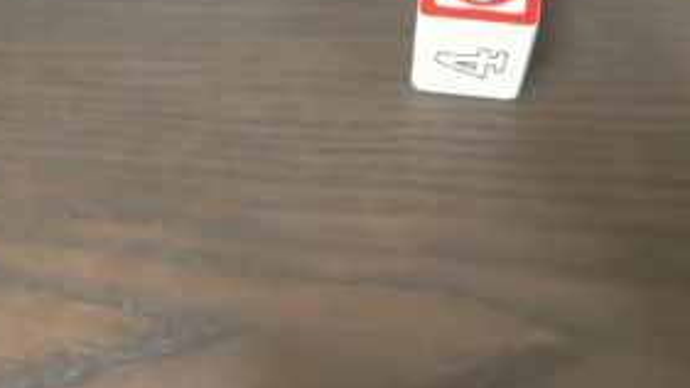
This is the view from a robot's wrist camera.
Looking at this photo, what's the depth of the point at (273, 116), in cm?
22.4 centimetres
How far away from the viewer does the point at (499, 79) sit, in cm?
21.8 centimetres
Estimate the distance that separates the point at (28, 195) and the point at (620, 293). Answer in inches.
6.1 inches
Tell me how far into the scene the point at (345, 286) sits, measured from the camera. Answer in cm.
19.8 centimetres
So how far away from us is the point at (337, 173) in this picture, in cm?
21.4 centimetres
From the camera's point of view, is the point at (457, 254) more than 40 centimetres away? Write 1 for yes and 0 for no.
0
